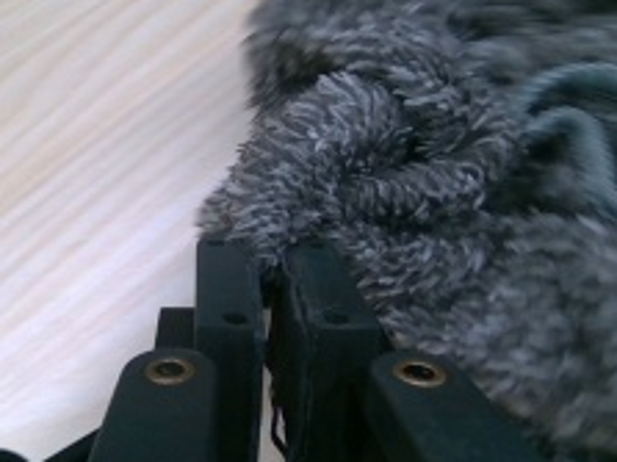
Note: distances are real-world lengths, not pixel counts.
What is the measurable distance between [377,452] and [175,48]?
0.17m

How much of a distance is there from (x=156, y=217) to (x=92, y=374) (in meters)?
0.05

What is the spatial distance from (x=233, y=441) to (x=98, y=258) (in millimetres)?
100

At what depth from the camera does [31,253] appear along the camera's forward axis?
0.16 meters

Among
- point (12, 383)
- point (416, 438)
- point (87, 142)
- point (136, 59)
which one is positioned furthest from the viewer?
point (136, 59)

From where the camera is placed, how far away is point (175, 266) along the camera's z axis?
16.3 cm

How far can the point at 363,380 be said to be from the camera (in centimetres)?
7.9

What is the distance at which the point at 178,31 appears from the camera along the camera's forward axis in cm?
21.6

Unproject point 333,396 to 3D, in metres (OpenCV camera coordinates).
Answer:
(0.003, 0.021, 0.078)

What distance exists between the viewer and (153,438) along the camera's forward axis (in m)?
0.06

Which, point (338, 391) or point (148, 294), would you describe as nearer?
point (338, 391)

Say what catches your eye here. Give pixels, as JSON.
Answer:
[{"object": "fluffy cloth", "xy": [397, 178]}]

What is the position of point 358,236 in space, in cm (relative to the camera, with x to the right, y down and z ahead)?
(0.8, 0.1, 10.6)

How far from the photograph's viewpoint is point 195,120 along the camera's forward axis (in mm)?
193

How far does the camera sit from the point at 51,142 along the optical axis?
183 mm

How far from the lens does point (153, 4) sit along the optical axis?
223 millimetres

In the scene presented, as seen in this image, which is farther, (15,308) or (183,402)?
(15,308)

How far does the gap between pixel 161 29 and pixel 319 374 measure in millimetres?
175
